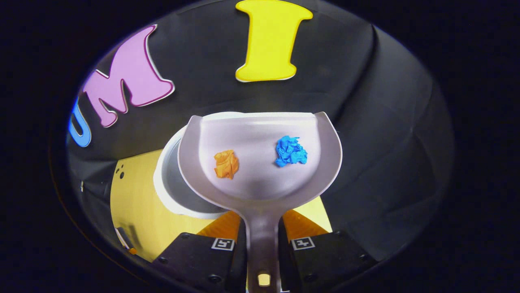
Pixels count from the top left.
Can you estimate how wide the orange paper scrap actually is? around 3.0 cm
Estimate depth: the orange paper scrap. around 16.4 cm
